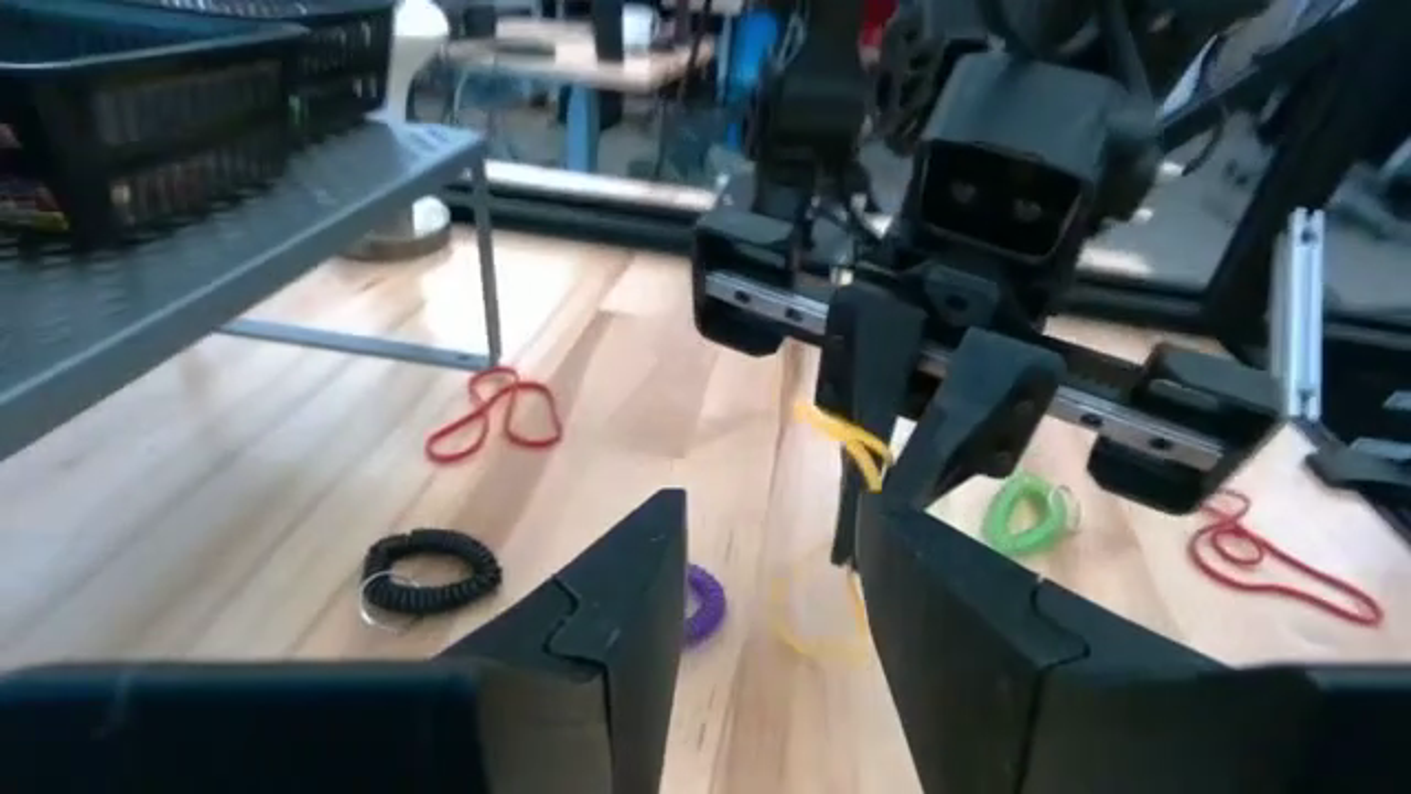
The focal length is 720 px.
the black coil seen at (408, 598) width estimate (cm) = 5.3
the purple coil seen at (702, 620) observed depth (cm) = 28.3
